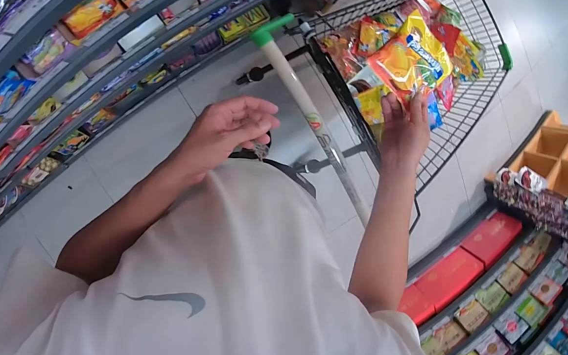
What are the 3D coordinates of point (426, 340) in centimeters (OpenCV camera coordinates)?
(73.0, 75.9, 117.9)

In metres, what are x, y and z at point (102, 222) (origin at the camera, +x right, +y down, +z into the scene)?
(-0.216, 0.056, 0.314)

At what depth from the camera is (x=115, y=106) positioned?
1066mm

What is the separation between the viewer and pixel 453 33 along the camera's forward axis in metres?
0.77

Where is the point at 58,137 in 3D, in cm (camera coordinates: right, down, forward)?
(-80.5, -14.8, 86.3)

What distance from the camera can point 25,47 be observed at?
0.979 feet

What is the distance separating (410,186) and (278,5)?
1080mm

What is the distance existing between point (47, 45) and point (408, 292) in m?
1.77

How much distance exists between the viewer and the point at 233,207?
325 millimetres

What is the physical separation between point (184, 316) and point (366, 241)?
0.31 meters

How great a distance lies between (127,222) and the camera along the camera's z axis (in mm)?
312

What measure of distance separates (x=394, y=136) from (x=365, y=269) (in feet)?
0.66

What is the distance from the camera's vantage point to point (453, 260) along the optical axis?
1460mm

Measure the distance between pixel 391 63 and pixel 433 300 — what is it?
1333 millimetres

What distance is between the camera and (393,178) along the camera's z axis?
1.391 feet

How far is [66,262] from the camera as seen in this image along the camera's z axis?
29.9cm

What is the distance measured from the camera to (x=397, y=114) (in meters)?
0.46

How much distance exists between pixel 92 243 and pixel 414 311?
1.47 metres
